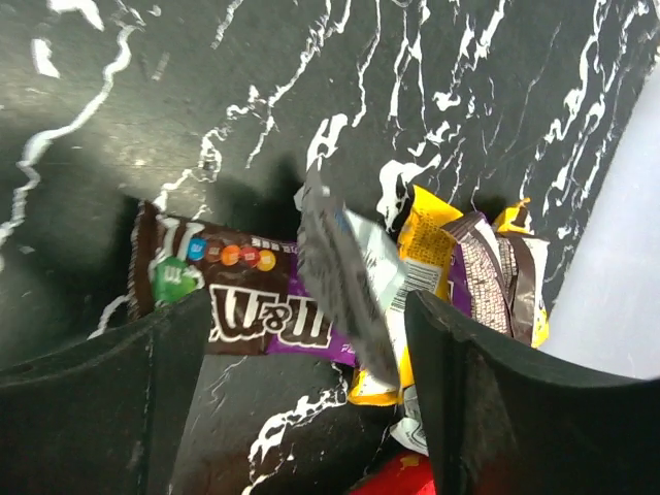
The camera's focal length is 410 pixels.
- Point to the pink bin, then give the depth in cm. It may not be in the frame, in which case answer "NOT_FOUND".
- NOT_FOUND
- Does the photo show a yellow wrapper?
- yes
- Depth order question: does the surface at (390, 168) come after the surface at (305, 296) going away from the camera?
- yes
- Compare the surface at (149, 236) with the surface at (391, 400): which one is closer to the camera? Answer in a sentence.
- Comparing the surface at (149, 236) with the surface at (391, 400), the nearer to the camera is the surface at (149, 236).
